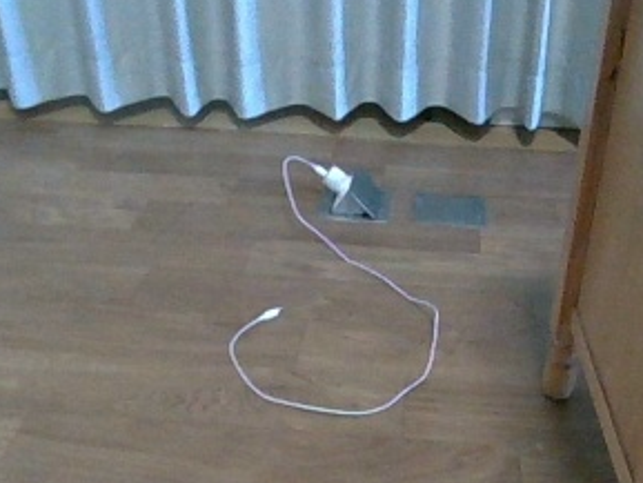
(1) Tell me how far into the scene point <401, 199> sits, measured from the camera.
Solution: 1.58 m
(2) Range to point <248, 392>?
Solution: 1.04 m
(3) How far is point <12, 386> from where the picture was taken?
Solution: 1.06 m
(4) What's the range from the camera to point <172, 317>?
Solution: 1.20 m
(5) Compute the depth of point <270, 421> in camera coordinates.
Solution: 0.99 m
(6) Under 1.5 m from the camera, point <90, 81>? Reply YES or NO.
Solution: NO
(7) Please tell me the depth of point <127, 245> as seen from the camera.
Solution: 1.41 m
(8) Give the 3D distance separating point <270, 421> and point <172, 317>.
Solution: 0.28 m
